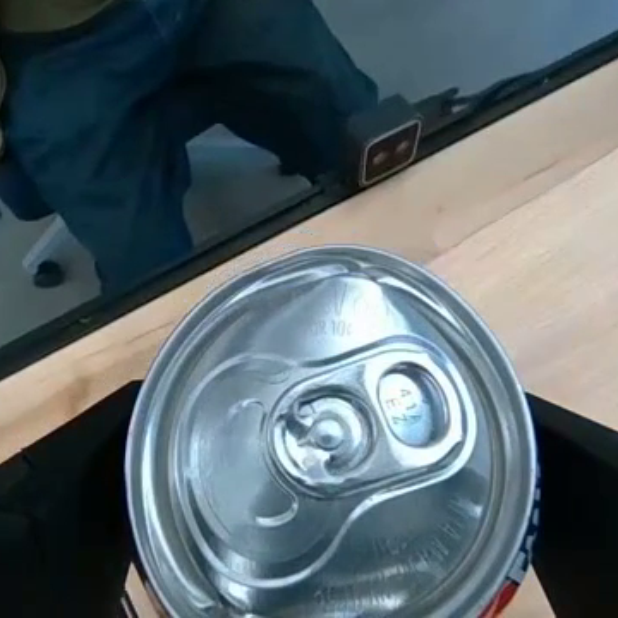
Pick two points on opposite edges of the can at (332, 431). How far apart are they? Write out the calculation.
Actual span ≈ 5.2 cm
Opposite edges: (129, 431), (531, 431)
Span in pixels = 531 - 129 = 402 px
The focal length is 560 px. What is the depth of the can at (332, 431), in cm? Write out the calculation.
Depth = focal length × actual span / span in pixels = 560 × 5.2 / 402 = 7.2 cm
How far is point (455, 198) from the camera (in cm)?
39.3
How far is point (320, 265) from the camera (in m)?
0.081
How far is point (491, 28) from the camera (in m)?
1.506
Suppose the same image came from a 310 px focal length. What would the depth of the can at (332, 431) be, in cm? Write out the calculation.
Depth = focal length × actual span / span in pixels = 310 × 5.2 / 402 = 4.0 cm
